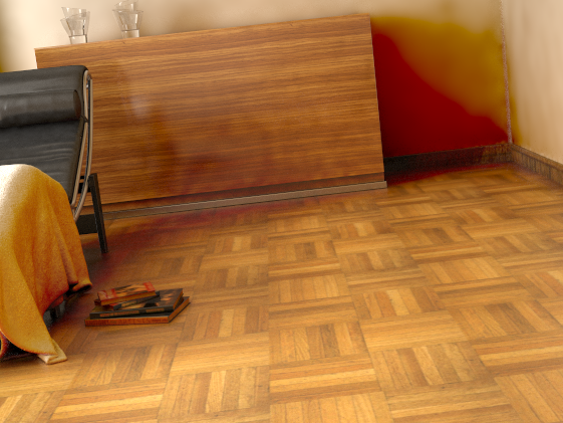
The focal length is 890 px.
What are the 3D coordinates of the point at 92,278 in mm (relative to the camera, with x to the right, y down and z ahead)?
(-715, 254, 3408)

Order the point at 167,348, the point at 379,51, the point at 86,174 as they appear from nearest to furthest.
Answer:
the point at 167,348 → the point at 86,174 → the point at 379,51

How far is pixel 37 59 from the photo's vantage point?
4.42 m

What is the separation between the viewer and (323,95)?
4.48 metres

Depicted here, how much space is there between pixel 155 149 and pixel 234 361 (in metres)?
2.33

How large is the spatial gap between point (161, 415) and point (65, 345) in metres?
0.70

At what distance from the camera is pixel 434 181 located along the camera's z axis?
4613 mm

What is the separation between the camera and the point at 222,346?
2487 mm

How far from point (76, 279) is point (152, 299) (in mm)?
297

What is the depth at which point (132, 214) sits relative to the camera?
459 centimetres

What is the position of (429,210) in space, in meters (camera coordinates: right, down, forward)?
(0.66, 0.00, 3.92)

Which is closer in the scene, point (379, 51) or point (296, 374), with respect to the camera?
point (296, 374)

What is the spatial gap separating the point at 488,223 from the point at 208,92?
5.38 ft

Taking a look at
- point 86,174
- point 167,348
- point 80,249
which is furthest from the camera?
point 86,174

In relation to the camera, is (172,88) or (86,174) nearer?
(86,174)

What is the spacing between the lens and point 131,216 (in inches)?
181

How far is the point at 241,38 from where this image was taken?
4.41 m

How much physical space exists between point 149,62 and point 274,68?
0.63 metres

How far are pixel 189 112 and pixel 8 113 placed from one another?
1024 millimetres

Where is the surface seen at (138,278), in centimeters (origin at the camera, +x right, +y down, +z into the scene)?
(-53, 25, 333)

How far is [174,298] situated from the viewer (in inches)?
112

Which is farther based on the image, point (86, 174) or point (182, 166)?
point (182, 166)

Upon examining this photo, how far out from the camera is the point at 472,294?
2669 millimetres
